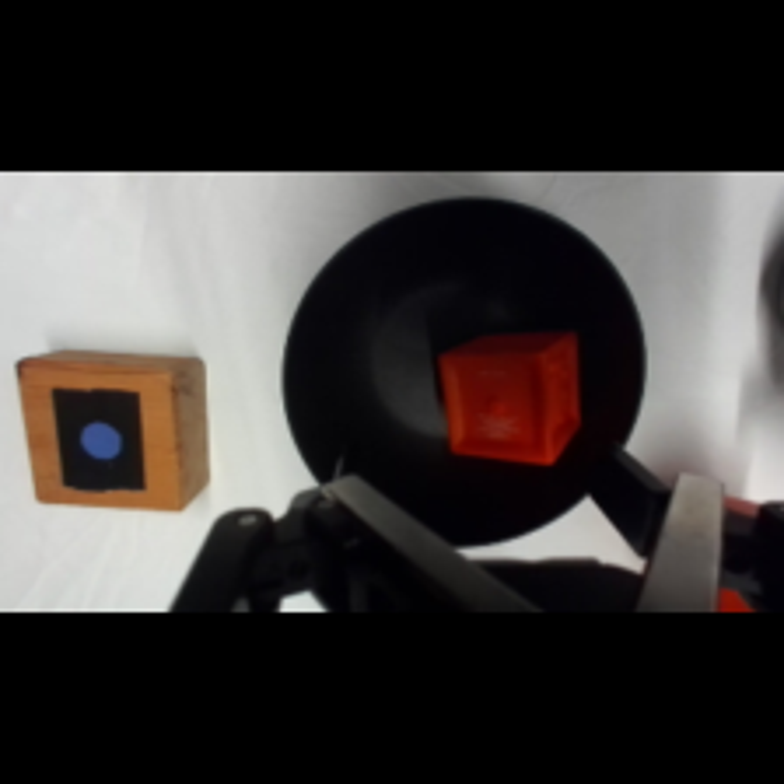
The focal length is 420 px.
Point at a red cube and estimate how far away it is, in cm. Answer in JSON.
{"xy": [512, 397], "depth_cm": 21.0}
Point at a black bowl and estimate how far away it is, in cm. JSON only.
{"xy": [362, 372], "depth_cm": 26.3}
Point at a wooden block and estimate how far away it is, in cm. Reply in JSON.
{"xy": [152, 407], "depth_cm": 23.7}
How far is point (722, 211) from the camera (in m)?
0.245
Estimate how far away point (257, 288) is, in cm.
25.8
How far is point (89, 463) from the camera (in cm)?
24.5
